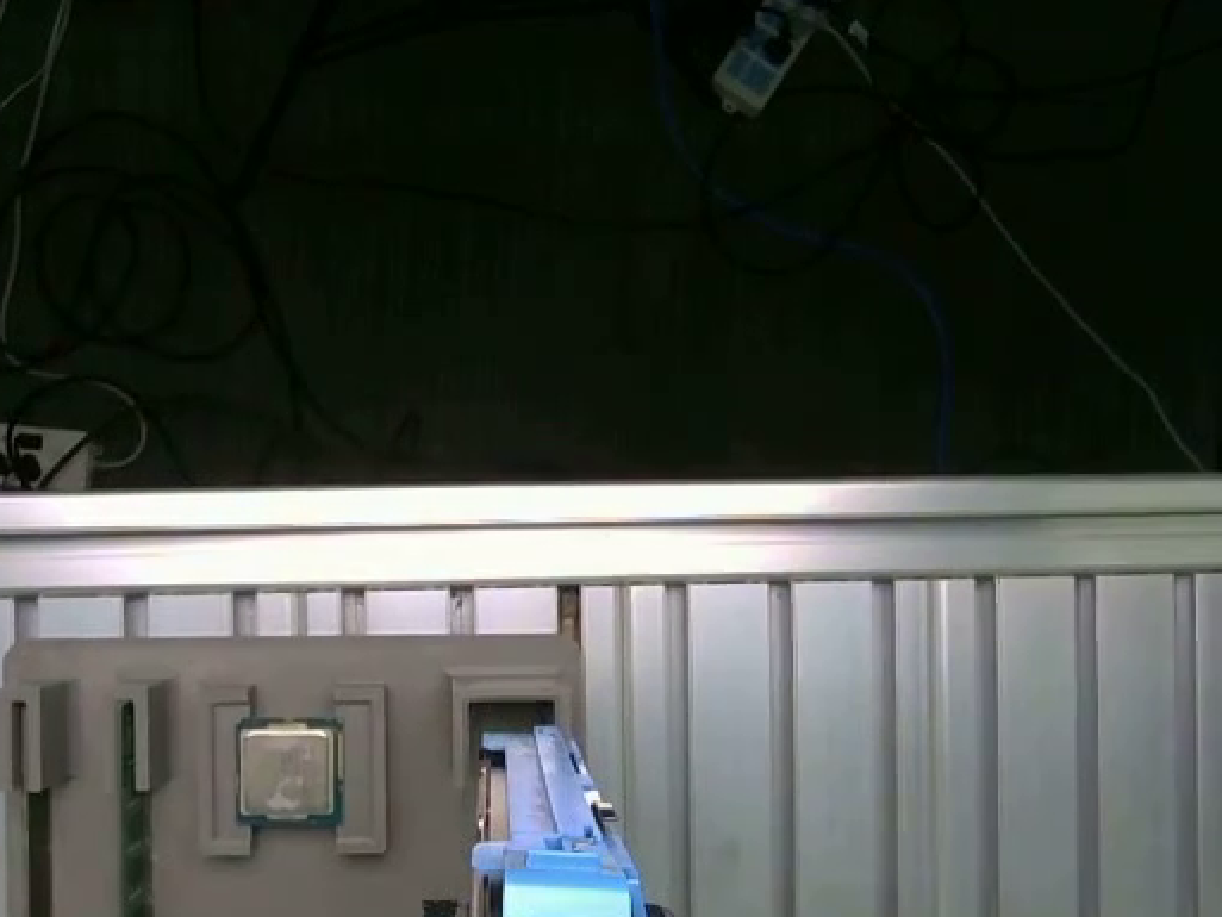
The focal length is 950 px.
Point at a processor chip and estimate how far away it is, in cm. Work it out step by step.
Position in the image: (289, 756)
Edge pixels: (239, 772), (341, 772)
Size in the image = 341 - 239 = 102 px
Actual size ≈ 3.5 cm
Distance from the camera = focal length * actual size / size in the image = 950 * 3.5 / 102 = 32.6 cm
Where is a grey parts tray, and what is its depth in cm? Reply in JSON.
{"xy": [160, 908], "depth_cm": 33.4}
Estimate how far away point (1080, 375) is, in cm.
122.4
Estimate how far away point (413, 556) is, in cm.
34.8
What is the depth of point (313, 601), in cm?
34.6
